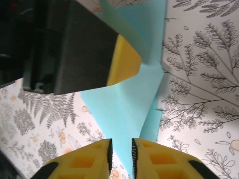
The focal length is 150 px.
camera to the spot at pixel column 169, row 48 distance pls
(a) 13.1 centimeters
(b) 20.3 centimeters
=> (a)
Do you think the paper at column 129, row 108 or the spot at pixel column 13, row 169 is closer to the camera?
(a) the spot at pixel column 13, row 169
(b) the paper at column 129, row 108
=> (b)
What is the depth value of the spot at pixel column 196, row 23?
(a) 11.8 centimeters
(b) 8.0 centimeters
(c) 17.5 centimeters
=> (a)
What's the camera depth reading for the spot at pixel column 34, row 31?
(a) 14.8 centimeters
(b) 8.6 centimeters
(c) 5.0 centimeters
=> (b)
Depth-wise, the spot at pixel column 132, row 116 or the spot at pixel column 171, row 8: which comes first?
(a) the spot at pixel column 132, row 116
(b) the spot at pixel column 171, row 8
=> (b)
